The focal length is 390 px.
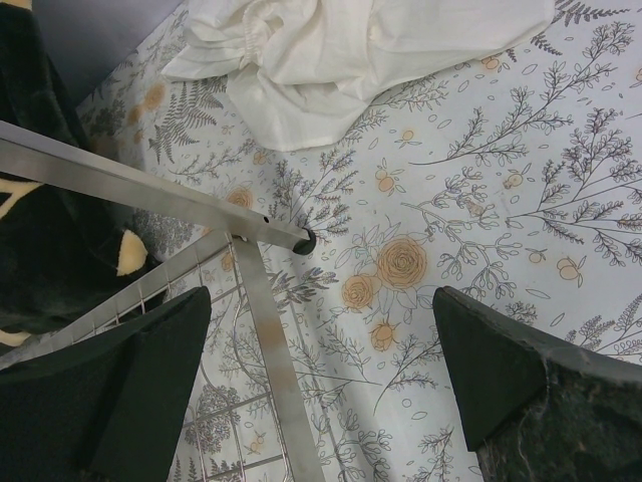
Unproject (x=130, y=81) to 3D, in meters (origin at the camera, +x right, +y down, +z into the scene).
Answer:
(-0.276, -0.233, 0.553)

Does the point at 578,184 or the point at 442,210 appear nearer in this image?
the point at 578,184

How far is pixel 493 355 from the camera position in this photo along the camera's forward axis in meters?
0.099

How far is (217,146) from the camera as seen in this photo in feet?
1.405

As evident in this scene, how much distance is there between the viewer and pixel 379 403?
281 mm

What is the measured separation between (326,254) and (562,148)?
18.6 centimetres

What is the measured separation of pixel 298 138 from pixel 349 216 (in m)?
0.092

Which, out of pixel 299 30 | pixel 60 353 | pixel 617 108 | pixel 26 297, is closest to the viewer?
pixel 60 353

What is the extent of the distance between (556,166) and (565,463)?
0.232 meters

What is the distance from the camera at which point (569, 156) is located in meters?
0.253

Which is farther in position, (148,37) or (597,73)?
(148,37)

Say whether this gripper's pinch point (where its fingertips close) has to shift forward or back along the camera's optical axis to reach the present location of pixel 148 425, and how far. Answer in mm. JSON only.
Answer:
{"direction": "back", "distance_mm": 51}

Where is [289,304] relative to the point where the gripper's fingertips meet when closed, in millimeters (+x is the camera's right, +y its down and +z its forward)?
(-30, 32, 189)

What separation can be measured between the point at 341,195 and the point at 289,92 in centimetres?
11.2

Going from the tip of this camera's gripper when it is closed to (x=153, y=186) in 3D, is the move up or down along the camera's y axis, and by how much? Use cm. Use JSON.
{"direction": "up", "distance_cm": 5.0}

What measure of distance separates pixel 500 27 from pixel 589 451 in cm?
29.4

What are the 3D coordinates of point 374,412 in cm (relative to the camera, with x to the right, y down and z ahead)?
(3.6, 12.0, 28.2)

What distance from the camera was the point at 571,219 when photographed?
244 mm

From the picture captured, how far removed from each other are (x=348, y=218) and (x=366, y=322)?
86mm

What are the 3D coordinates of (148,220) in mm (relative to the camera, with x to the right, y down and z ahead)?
(-208, -30, 463)

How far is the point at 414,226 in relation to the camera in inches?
11.64

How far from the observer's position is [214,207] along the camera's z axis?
245 mm

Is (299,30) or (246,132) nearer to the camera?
(299,30)

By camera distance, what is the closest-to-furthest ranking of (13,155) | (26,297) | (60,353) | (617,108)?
(60,353) < (13,155) < (617,108) < (26,297)

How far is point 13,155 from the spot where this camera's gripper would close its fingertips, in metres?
0.140

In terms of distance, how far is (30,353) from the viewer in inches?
20.71

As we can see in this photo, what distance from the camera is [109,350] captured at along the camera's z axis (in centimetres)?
8.6
